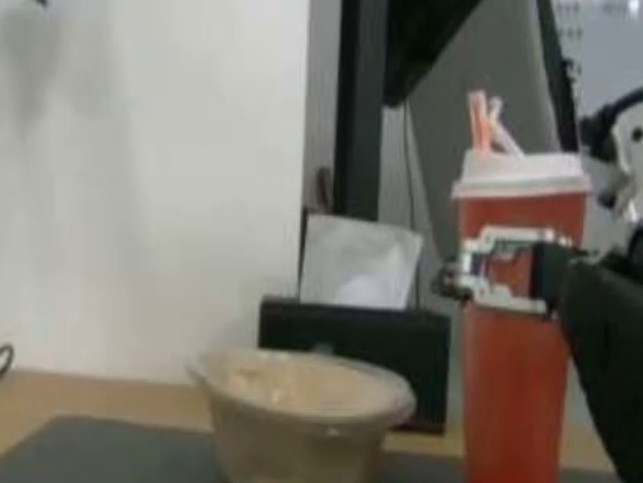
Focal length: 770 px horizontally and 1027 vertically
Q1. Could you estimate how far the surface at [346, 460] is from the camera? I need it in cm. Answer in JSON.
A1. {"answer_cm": 48.8}

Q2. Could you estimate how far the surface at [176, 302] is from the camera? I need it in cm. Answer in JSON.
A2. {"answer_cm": 96.4}

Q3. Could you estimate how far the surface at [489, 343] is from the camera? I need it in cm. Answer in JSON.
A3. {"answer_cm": 52.2}

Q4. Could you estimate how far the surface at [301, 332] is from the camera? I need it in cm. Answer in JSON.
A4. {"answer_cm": 81.3}

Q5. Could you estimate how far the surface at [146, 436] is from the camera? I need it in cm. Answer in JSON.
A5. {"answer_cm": 66.8}

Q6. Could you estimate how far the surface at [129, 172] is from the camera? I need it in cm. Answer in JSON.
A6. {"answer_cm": 96.7}

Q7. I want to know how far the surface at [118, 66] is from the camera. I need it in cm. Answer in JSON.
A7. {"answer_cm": 96.8}

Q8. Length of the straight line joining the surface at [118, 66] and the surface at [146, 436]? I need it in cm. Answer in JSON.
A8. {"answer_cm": 43.8}

